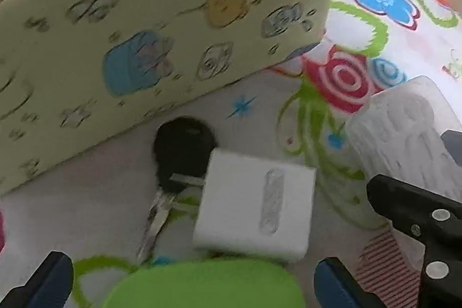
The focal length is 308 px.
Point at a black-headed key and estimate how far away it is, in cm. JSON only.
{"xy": [179, 160], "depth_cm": 14.7}
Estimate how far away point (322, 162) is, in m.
0.149
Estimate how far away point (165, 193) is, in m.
0.145
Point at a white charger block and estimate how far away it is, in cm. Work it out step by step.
Pixel: (252, 211)
Endpoints: (200, 197), (312, 215)
Size in the image = sqrt((312 - 200)**2 + (215 - 197)**2) = 113 px
Real size ~ 4.6 cm
Distance = focal length * real size / size in the image = 308 * 4.6 / 113 = 12.5 cm
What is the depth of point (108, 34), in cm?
9.3
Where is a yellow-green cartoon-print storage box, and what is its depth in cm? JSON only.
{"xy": [98, 40], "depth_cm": 9.4}
